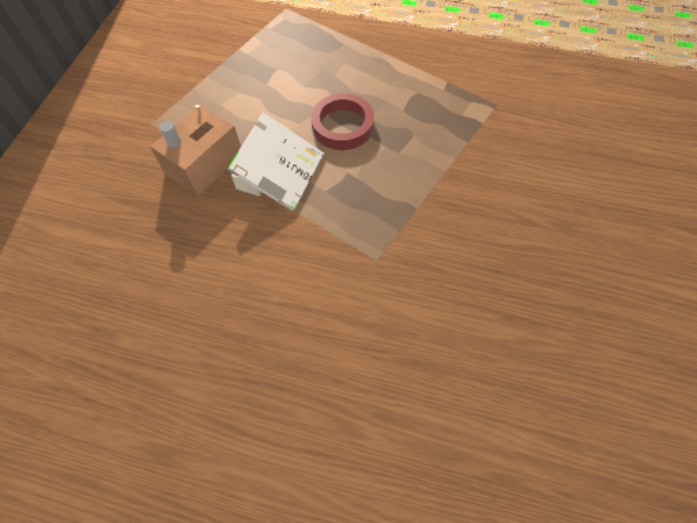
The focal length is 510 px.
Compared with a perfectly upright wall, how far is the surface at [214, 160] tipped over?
0°.
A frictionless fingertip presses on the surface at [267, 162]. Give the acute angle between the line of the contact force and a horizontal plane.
60°.
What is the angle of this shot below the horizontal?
62°.
